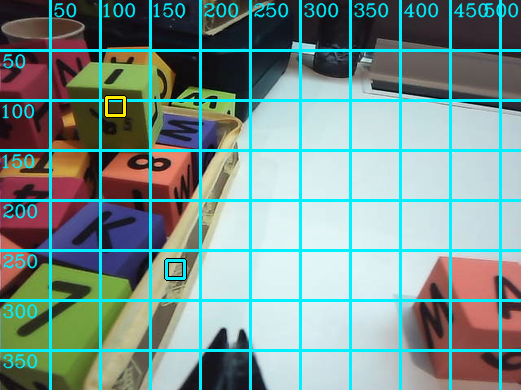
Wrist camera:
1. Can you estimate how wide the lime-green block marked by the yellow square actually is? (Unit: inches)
2.6 inches
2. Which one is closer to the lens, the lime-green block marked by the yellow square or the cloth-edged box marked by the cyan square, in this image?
the cloth-edged box
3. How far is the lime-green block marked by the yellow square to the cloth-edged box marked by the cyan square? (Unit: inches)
4.9 inches
